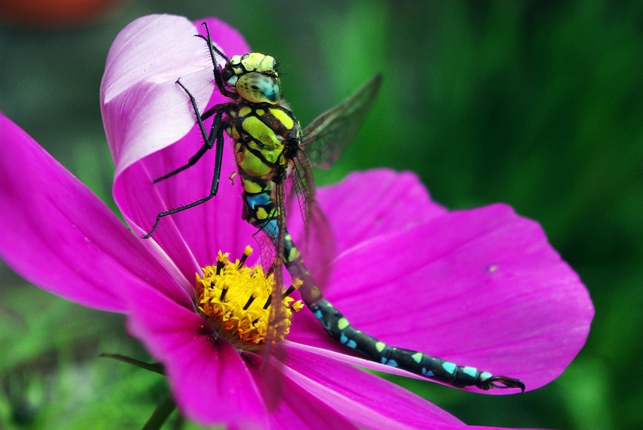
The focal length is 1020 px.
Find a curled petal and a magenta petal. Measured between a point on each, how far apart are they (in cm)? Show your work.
Curled petal: at (190, 183), depth ≈ 15.4 cm
Magenta petal: at (465, 295), depth ≈ 16.0 cm
Offset in the image plane ≈ 4.6 cm
Depth offset = 16.0 - 15.4 = 0.6 cm
Straight-line distance = √(offset in the image plane² + depth offset²) = √(4.6² + 0.6²) = 4.6 cm
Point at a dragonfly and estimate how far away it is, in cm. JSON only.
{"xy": [266, 197], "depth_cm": 14.9}
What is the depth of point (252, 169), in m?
0.147
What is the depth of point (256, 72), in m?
0.143
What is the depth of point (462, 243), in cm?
16.5
